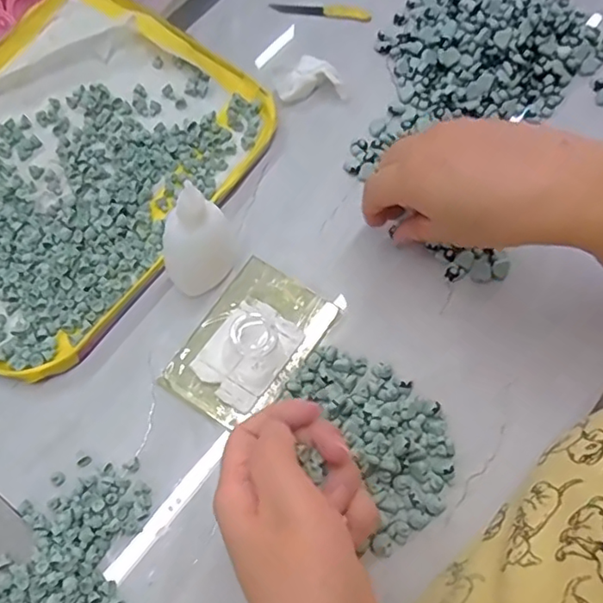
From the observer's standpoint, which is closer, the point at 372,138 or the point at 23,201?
the point at 23,201

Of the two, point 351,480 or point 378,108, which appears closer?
point 351,480

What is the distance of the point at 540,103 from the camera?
463mm

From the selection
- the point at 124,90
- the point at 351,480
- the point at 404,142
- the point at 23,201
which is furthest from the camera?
the point at 124,90

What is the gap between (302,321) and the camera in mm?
365

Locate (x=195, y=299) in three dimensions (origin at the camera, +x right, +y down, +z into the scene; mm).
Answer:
(-71, 0, 368)

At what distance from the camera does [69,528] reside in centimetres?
29.2

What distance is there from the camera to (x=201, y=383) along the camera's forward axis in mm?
342

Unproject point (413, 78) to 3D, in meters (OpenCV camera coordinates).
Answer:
(0.081, -0.163, 0.459)

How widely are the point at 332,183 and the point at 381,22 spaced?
0.16 meters

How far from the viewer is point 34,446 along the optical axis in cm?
32.2

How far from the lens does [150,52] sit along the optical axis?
442 mm

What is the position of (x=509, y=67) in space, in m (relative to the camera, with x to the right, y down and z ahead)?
(0.149, -0.167, 0.455)

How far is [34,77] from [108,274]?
169 millimetres

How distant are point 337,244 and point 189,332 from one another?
11.9 cm

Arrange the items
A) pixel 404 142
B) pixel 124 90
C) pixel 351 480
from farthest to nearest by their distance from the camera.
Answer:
pixel 124 90 > pixel 404 142 > pixel 351 480

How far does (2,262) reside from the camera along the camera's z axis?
0.36 meters

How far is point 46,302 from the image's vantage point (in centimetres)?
35.0

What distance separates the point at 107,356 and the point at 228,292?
8.9 cm

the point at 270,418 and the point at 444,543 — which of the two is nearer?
the point at 270,418

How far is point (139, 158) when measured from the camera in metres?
0.40

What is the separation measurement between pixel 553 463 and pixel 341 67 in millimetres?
332

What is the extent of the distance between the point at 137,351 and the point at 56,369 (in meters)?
0.05
